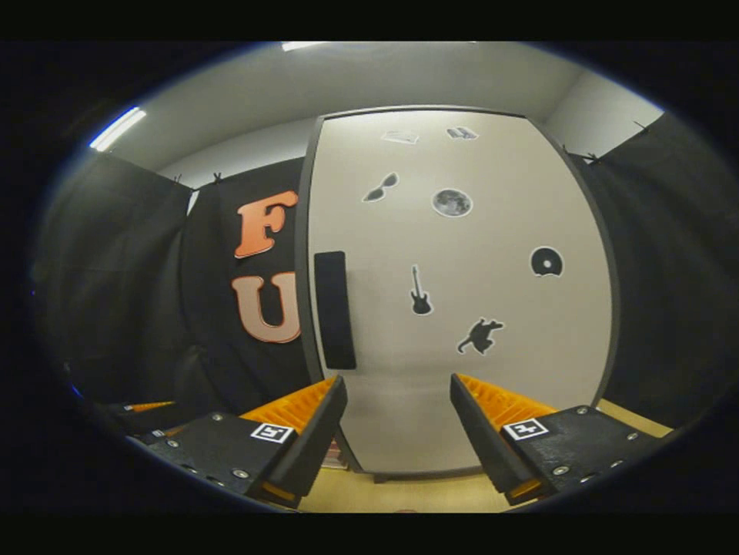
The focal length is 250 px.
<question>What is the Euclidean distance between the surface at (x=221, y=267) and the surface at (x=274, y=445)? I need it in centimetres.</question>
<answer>71.0</answer>
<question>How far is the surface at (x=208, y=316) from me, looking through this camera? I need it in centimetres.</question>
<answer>59.1</answer>
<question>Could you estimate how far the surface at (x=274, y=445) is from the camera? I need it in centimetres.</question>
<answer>6.3</answer>
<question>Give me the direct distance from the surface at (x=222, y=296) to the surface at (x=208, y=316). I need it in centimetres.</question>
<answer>7.8</answer>
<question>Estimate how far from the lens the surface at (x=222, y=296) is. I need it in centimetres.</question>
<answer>62.1</answer>
